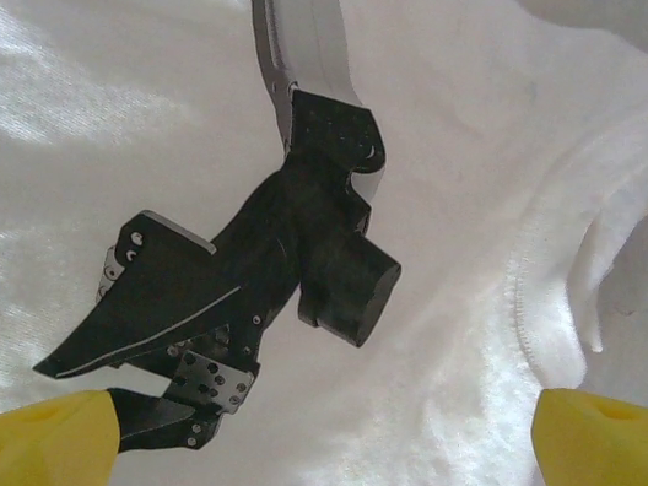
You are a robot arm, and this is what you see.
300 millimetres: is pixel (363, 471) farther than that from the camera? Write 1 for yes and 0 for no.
0
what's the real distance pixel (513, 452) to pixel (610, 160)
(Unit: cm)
About 16.6 centimetres, straight-line.
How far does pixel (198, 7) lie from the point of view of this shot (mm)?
I'd say 157 millimetres.
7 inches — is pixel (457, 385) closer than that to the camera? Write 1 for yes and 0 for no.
0
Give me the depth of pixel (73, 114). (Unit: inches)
The depth is 5.6 inches.
